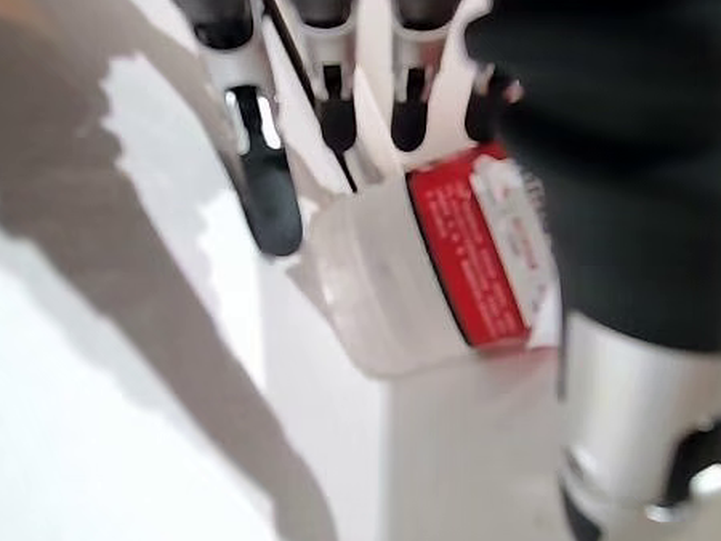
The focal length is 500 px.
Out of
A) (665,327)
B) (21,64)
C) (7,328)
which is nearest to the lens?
(665,327)

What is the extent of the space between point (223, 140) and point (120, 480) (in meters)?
0.114

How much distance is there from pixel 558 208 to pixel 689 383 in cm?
2.9

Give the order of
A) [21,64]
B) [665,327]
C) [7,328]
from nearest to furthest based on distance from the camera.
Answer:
1. [665,327]
2. [7,328]
3. [21,64]

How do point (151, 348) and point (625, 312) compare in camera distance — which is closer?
point (625, 312)

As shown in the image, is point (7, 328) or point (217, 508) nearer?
point (7, 328)

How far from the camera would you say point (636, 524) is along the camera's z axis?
78 mm

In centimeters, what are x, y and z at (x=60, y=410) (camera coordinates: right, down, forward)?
(-4.9, 2.3, 8.5)

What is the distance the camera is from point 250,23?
4.76 inches

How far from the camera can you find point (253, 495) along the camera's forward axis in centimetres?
11.8

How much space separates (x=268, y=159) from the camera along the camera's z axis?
0.149m

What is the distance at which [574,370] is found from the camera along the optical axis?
0.073 metres

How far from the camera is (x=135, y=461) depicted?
94 mm

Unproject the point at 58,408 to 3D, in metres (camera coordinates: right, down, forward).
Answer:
(-0.049, 0.023, 0.085)

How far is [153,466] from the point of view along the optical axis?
0.097 metres

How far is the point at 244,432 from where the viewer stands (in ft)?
0.406

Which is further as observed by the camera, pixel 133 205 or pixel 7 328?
pixel 133 205

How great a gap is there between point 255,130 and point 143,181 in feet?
0.113

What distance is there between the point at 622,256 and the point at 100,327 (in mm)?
91

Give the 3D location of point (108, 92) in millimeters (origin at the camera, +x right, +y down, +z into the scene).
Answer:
(-61, -43, 128)

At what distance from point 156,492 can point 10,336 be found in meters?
0.037

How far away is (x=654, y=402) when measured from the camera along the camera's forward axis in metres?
0.065

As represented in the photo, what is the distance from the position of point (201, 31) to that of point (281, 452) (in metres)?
0.104
